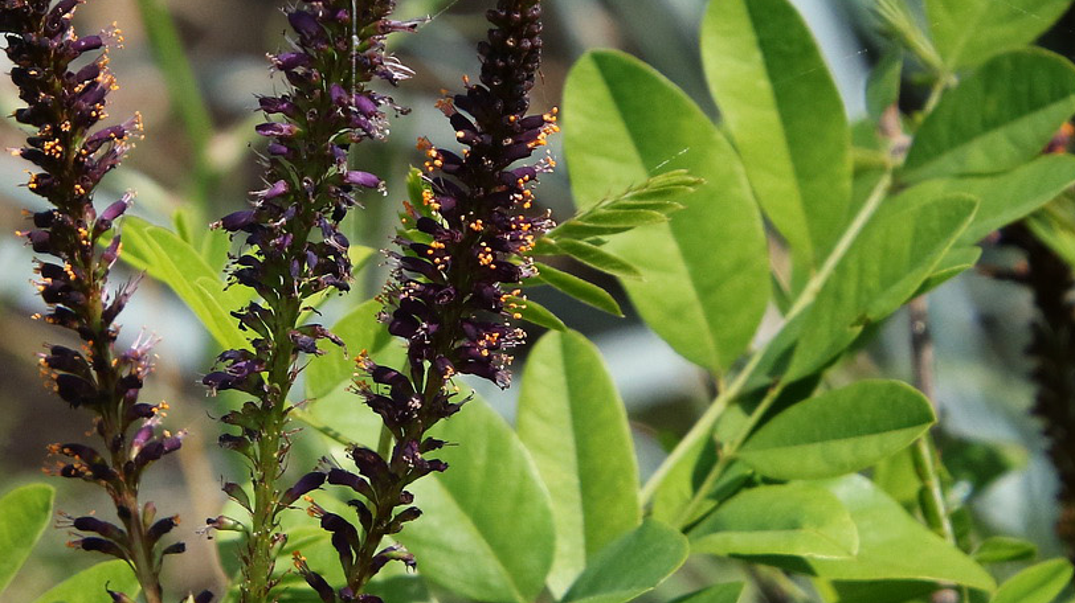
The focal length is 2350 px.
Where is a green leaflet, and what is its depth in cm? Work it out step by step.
Location: (693, 240)
Endpoints: (596, 50), (738, 356)
Size in the image = √((738 − 596)² + (356 − 50)²) = 337 px
Actual size ≈ 4.7 cm
Depth = focal length × actual size ÷ size in the image = 2350 × 4.7 ÷ 337 = 32.8 cm
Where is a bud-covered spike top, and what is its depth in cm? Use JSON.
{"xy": [354, 33], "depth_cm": 25.4}
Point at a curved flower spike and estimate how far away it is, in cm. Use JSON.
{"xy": [56, 176], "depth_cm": 25.6}
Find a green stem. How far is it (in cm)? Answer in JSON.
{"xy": [961, 595], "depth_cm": 31.9}
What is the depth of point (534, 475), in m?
0.312
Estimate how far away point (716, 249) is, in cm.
32.9
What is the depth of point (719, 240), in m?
0.328
